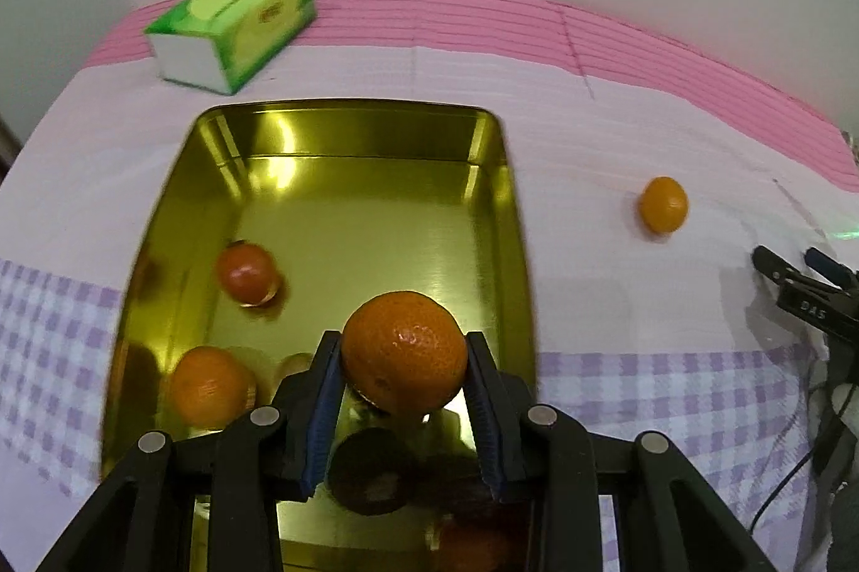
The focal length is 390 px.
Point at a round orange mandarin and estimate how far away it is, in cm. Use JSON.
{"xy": [405, 360], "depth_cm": 9.6}
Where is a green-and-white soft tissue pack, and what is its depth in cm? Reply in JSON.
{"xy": [234, 27], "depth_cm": 23.5}
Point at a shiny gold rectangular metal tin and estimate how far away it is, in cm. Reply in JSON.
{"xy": [489, 219], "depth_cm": 21.9}
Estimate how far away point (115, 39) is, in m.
0.339
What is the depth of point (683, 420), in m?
0.162
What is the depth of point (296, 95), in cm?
27.2
